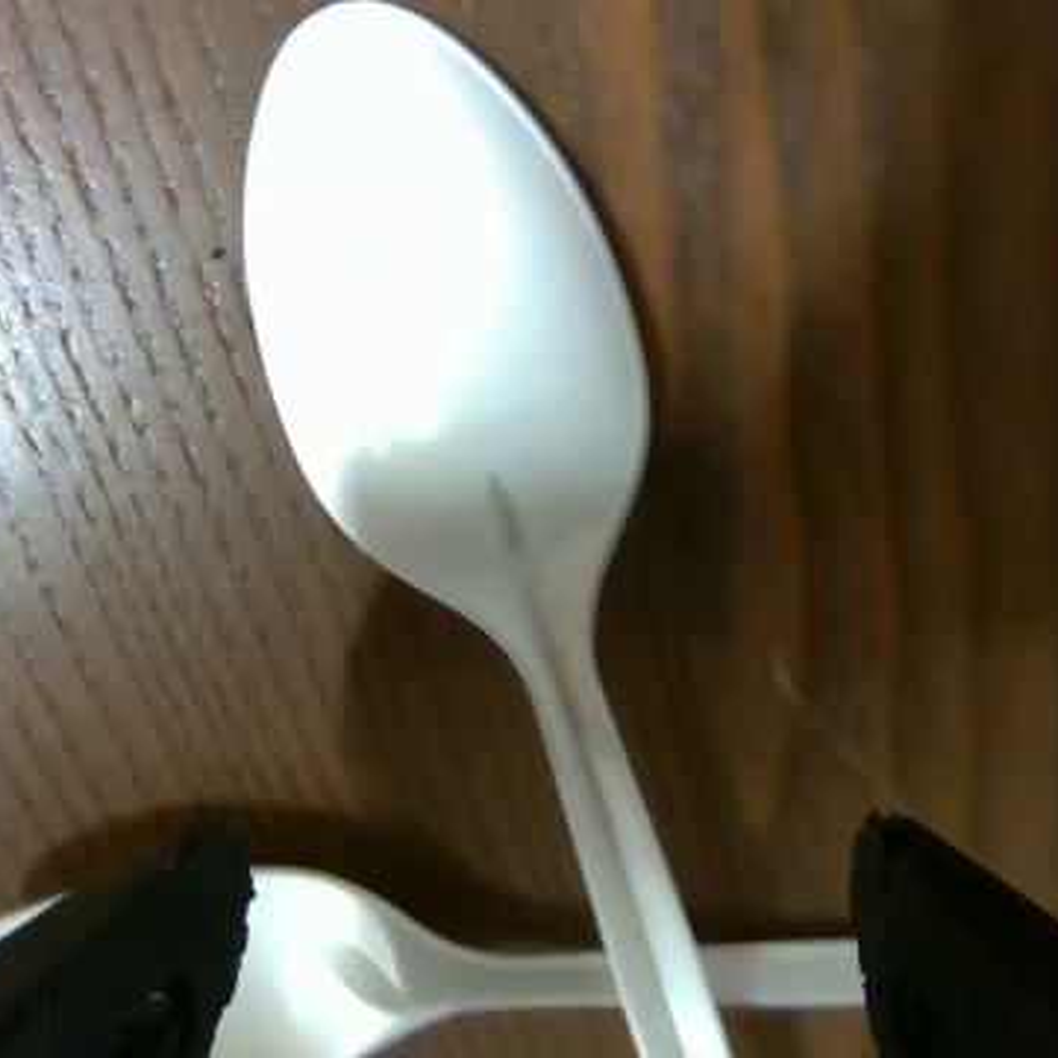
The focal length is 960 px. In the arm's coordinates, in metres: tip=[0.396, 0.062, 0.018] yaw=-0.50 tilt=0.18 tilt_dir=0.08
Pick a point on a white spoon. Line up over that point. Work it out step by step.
White spoon: pixel (430, 268)
Spot straight below the gripper: (498, 717)
Error right in the picture ≈ -0.007 m
Error up in the picture ≈ 0.055 m
Picture right, in the arm's axes = (cos(yaw), sin(yaw)) = (cos(-0.50), sin(-0.50)) = (0.878, -0.479)
Picture up, in the arm's axes = (-sin(yaw), cos(yaw)) = (0.479, 0.878)
Move = error right * picture right + error up * picture up = -0.007 * (0.878, -0.479) + 0.055 * (0.479, 0.878) = (0.020, 0.052) m
Target = tip + move = (0.396, 0.062) + (0.020, 0.052) = (0.416, 0.114) m
Distance to move = sqrt(0.020^2 + 0.052^2) = 0.056 m
Lined up before moving (within 0.02 m)? 0.056 >= 0.02, so no
